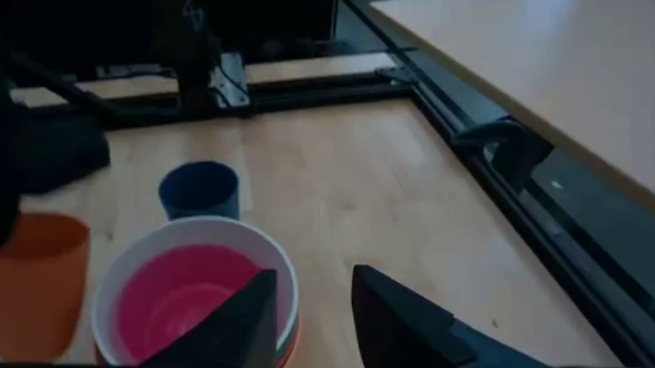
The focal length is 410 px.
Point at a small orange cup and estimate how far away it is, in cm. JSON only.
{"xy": [29, 281], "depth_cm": 26.0}
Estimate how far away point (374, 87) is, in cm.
65.6
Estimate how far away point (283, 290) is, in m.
0.290
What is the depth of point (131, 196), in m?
0.502
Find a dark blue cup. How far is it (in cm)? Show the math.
Pixel: (197, 188)
Edges: (158, 191), (238, 189)
Size in the image = sqrt((238 - 158)^2 + (191 - 189)^2) = 80 px
True size ≈ 7.5 cm
Depth = focal length * true size / size in the image = 410 * 7.5 / 80 = 38.4 cm
